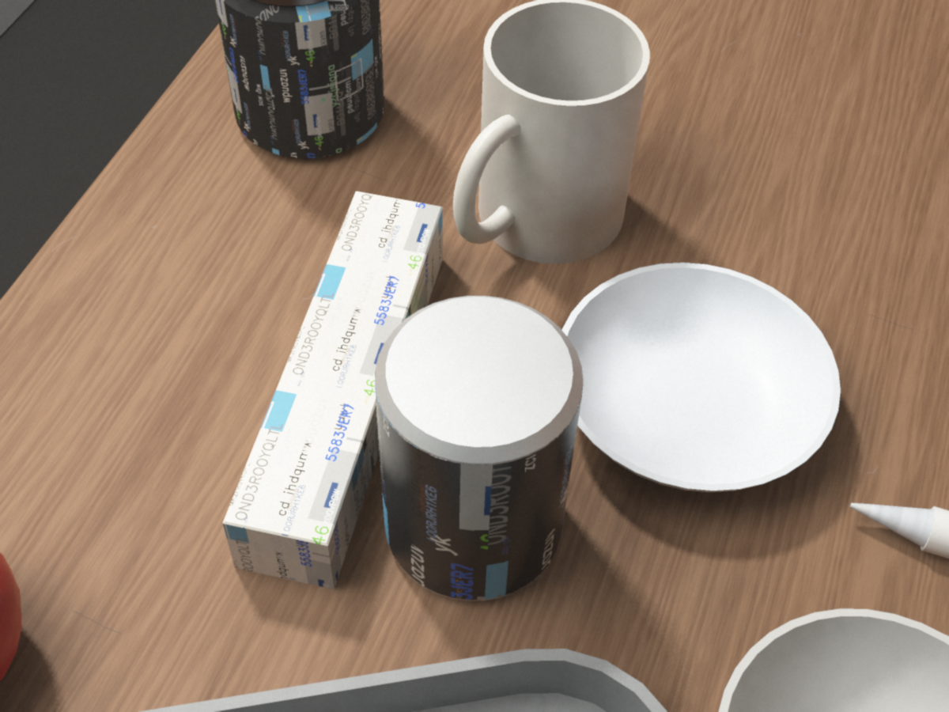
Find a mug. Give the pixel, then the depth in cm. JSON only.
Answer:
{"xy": [550, 143], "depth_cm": 56.3}

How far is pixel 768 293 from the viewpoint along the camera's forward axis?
58.1cm

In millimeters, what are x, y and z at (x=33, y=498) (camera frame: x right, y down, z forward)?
(-187, 61, 538)

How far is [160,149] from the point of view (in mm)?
669

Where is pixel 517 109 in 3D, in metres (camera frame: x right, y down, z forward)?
(0.019, -0.108, 0.556)

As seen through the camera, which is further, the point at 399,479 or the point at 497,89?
the point at 497,89

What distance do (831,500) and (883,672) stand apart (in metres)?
0.09

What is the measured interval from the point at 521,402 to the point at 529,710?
0.416ft

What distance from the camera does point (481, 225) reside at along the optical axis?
0.59m

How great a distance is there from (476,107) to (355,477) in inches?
10.32

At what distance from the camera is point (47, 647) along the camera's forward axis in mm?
498

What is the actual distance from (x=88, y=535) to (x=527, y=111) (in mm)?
259

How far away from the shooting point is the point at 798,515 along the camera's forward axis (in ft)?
1.77

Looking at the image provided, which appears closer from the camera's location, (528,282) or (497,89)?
(497,89)

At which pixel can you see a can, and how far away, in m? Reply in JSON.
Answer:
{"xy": [476, 444], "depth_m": 0.428}

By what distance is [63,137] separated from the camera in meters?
1.75

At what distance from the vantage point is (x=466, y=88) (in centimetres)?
70.3

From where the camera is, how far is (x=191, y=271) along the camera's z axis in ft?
2.02

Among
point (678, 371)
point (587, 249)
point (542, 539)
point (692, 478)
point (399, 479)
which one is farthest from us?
point (587, 249)
